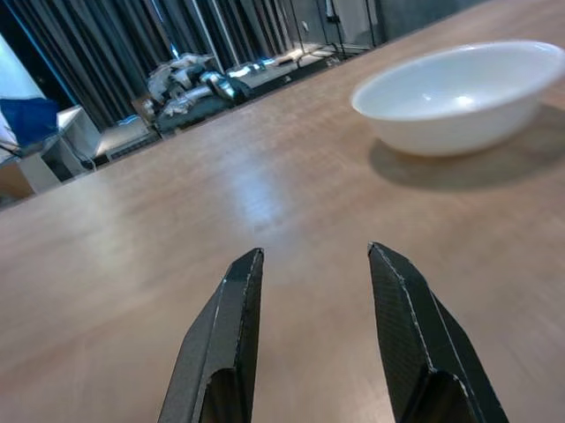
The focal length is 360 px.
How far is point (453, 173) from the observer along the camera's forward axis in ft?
0.809

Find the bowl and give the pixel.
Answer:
(460, 95)

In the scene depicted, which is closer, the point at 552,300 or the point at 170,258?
the point at 552,300

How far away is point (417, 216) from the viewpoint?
0.736 ft

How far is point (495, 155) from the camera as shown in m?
0.246

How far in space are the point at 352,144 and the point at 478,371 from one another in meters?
0.297

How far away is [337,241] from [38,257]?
32.1 cm

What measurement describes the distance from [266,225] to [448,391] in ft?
0.724

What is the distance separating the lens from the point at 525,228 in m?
0.187

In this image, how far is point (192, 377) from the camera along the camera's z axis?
0.065 m

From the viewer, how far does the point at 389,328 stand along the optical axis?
0.085 meters

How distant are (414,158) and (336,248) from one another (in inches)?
4.35

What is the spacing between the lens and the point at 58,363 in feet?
0.744

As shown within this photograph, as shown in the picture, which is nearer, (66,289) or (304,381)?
(304,381)

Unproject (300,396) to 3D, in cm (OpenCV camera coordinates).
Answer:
(0.6, 7.6, 14.6)

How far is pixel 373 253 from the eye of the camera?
0.339ft

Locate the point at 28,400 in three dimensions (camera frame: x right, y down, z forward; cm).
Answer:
(-14.8, 11.0, 20.8)

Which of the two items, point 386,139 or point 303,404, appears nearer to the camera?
point 303,404
